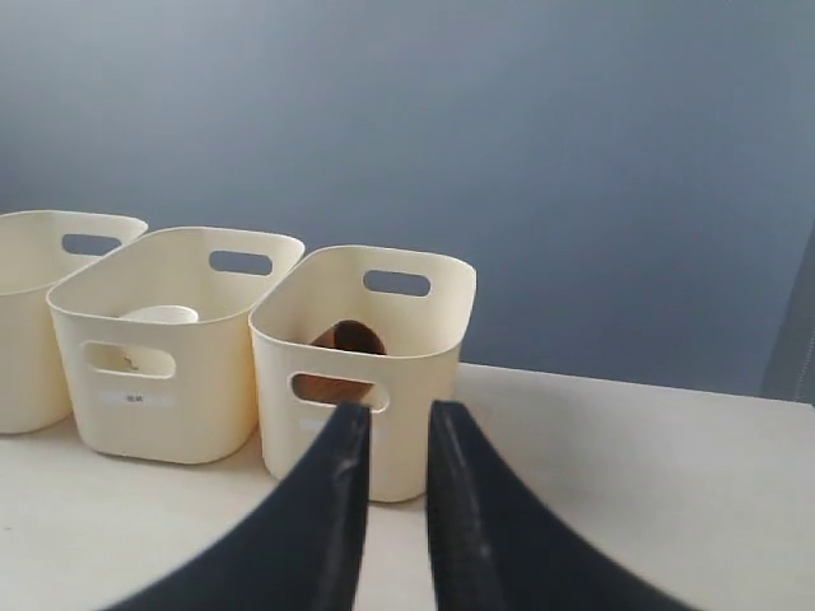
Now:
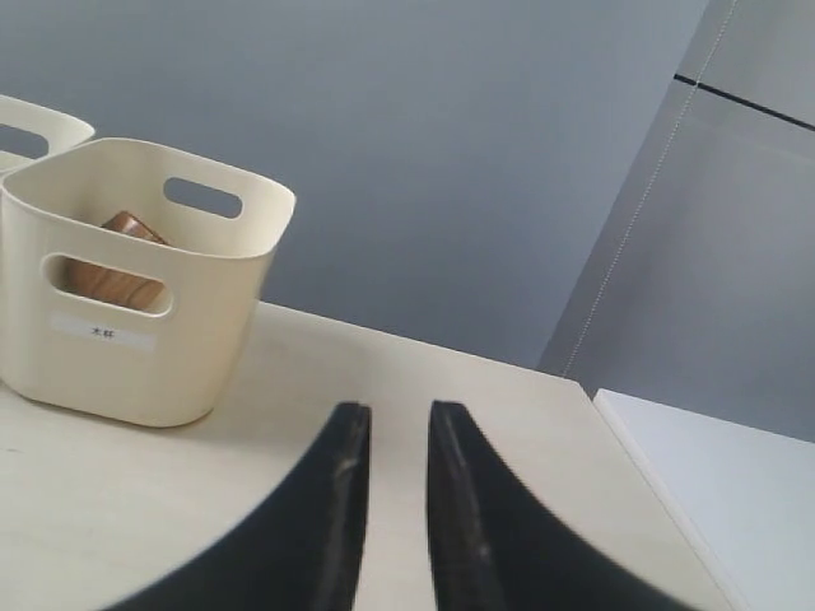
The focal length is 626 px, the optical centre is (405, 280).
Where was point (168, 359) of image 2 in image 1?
[392, 444]
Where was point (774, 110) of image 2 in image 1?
out of view
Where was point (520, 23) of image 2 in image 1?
[675, 34]
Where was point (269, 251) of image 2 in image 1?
[459, 339]
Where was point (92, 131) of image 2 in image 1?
[302, 246]
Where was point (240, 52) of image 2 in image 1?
[407, 133]
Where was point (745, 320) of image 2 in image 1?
out of view
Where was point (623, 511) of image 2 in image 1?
out of view
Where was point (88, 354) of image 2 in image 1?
hidden
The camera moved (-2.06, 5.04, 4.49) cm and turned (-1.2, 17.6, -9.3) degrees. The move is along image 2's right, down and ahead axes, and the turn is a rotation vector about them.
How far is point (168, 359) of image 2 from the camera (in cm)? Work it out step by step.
Same point in image 1: (392, 444)
Lens distortion: small
With the camera's turn undone = (392, 444) rotated by (1.2, -17.6, 9.3) degrees = (166, 419)
Shift in y = 419 - 359 = 60 px
Pixels from centre = 419 - 280 = 139 px
Depth = (focal length * move down - pixels from centre * move ahead) / shift = (626 * 5.04 - 139 * 4.49) / 60 = (3155.04 - 624.11) / 60 = 2530.93 / 60 = 42.2 cm
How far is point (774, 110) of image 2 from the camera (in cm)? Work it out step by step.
Same point in image 1: out of view, so can't triangulate
Estimated depth: about 100.8 cm
